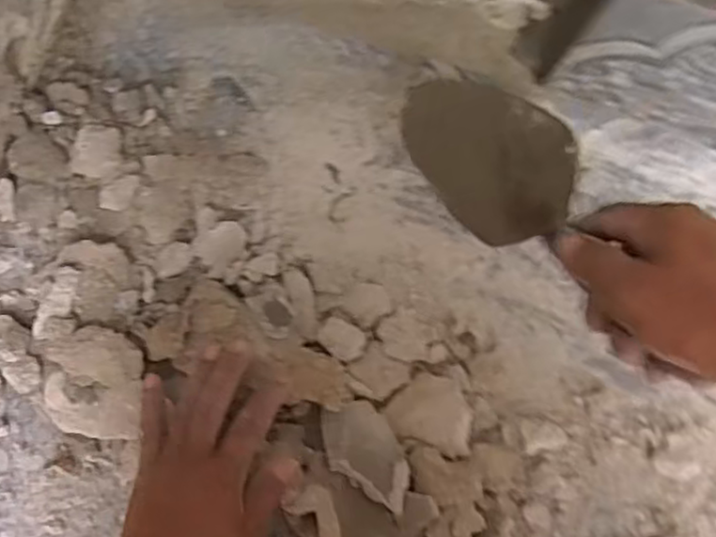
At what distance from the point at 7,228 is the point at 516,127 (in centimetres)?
40.1

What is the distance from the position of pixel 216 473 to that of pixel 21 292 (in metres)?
0.226

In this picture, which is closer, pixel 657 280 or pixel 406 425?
pixel 657 280

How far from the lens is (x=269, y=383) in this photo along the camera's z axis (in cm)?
50.5

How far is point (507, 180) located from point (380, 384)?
175mm

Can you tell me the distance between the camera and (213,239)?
55.1 cm

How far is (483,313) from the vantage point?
58.9cm

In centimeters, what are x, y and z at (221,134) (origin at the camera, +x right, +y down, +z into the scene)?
(-11.7, -11.2, 59.1)

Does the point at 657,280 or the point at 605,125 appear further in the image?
the point at 605,125

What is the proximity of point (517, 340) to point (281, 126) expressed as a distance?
0.261 meters

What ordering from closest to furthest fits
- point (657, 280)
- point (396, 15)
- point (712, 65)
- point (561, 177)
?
point (657, 280)
point (561, 177)
point (712, 65)
point (396, 15)

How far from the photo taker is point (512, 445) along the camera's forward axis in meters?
0.569

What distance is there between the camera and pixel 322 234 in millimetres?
586

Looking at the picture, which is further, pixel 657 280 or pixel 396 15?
pixel 396 15

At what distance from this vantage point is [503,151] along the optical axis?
51.9 centimetres

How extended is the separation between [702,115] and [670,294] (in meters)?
0.301

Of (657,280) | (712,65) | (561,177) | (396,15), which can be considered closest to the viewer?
(657,280)

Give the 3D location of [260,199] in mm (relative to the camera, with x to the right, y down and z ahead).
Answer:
(-81, -55, 569)

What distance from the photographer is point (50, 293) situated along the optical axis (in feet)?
1.705

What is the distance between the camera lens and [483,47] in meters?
0.642

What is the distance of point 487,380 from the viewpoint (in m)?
0.568

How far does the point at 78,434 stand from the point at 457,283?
0.328 metres

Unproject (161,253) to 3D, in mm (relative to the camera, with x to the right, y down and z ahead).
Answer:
(-161, -12, 557)
